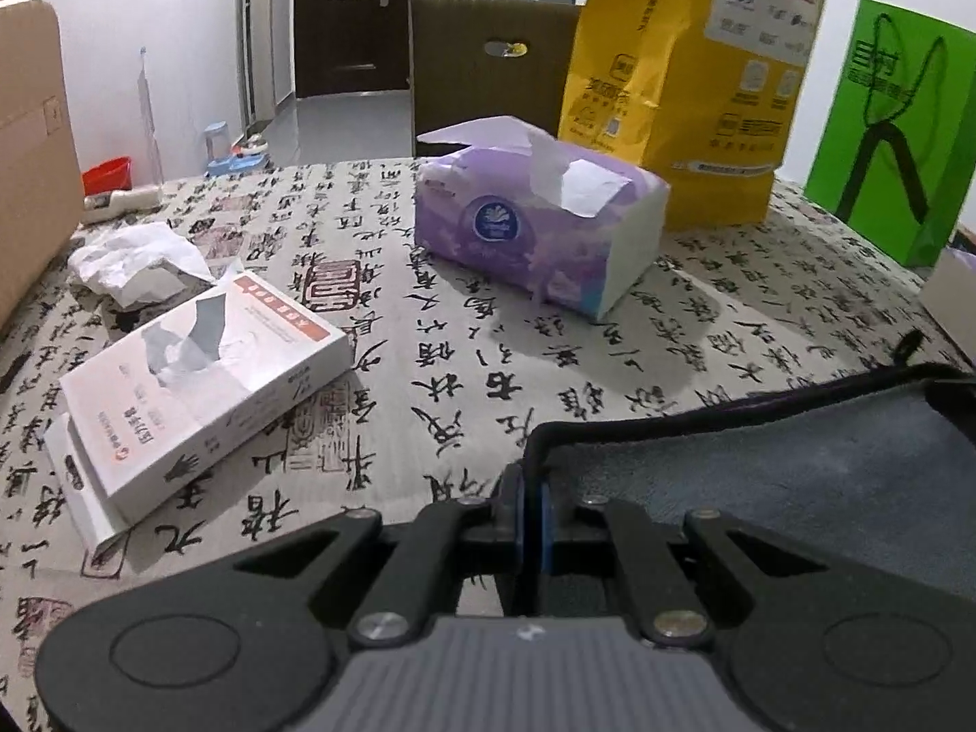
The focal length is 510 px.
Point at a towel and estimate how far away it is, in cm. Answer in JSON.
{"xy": [795, 478], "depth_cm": 19.0}
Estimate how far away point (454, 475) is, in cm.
19.2
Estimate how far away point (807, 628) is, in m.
0.05
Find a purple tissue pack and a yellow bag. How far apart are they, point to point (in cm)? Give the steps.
Purple tissue pack: pixel (536, 233), depth ≈ 26.1 cm
Yellow bag: pixel (699, 56), depth ≈ 27.7 cm
Difference in the image plane ≈ 16.7 cm
Depth difference = 27.7 - 26.1 = 1.6 cm
Total distance = sqrt(difference in the image plane^2 + depth difference^2) = sqrt(16.7^2 + 1.6^2) = 16.8 cm
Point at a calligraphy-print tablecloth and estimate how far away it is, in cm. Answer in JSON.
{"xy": [467, 334], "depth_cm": 26.1}
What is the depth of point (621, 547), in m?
0.08
